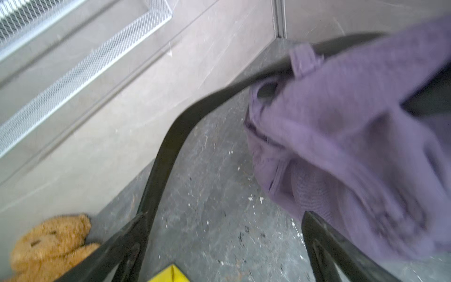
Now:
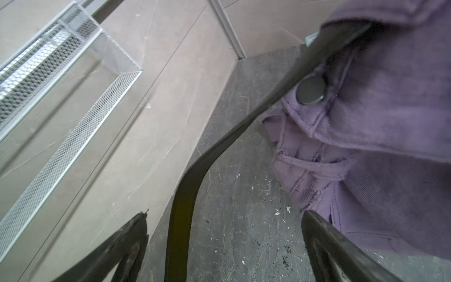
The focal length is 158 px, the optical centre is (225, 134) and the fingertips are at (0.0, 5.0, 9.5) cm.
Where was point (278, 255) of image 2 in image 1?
[237, 230]
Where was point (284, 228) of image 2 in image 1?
[251, 212]
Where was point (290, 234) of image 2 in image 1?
[253, 219]
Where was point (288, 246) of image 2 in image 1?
[248, 227]
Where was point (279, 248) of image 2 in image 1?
[239, 225]
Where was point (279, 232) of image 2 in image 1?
[246, 213]
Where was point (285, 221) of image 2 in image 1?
[254, 207]
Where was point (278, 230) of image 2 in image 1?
[246, 211]
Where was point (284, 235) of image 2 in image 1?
[249, 217]
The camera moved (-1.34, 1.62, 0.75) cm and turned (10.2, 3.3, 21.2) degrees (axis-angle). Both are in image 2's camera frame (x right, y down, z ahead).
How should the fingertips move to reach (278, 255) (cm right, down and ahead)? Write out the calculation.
Match in image 1: (237, 230)
Lens distortion: small
Corrected for the turn = (237, 230) rotated by (-10.2, -3.3, -21.2) degrees = (273, 261)
Parallax in y = 261 - 255 = 6 px, too small to triangulate
Depth by eye: about 29.1 cm
Right of the camera: about 9.8 cm
Down from the camera: about 20.9 cm
From the fingertips = (right, down, depth) - fingertips = (9.8, 20.9, 29.1) - (0.0, 5.0, 9.5) = (9.8, 15.9, 19.6) cm
If I closed now, would that point be between the fingertips? no
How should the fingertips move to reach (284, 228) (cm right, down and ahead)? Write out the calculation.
Match in image 1: (251, 212)
Lens distortion: small
Corrected for the turn = (251, 212) rotated by (-10.2, -3.3, -21.2) degrees = (278, 234)
Parallax in x = 278 - 284 = -6 px, too small to triangulate
Depth by eye: about 30.6 cm
Right of the camera: about 11.4 cm
Down from the camera: about 17.0 cm
From the fingertips = (right, down, depth) - fingertips = (11.4, 17.0, 30.6) - (0.0, 5.0, 9.5) = (11.4, 12.0, 21.1) cm
If I closed now, would that point be between the fingertips? no
